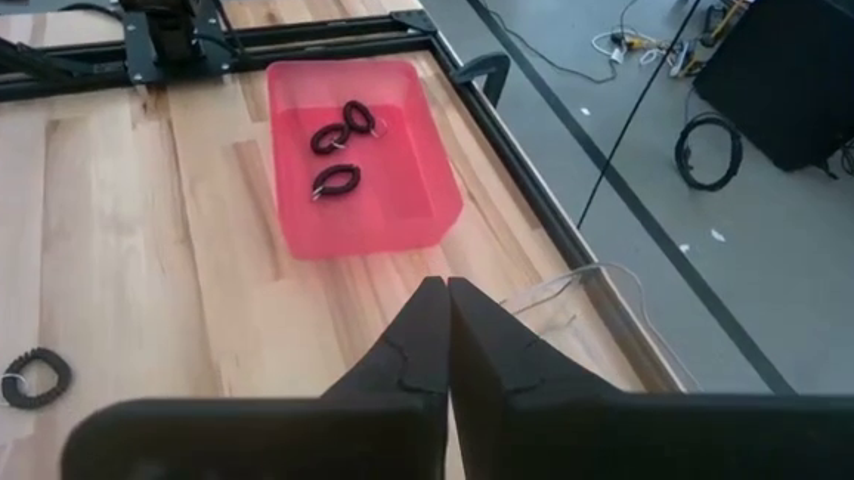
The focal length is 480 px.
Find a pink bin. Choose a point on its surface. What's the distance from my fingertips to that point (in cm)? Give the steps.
Where the fingertips would meet: at (446, 299), depth ≈ 10.9 cm
Pink bin: at (353, 223), depth ≈ 54.4 cm
Forward = object depth - fingertip depth = 54.4 - 10.9 = 43.5 cm
Right of the fingertips ≈ -6.3 cm
Down from the fingertips ≈ -1.2 cm
Straight-line distance = sqrt(forward^2 + right^2 + down^2) = sqrt(43.5^2 + (-6.3)^2 + (-1.2)^2) = 44.0 cm
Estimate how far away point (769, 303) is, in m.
1.608
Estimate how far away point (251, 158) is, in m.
0.579
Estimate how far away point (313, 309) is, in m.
0.477
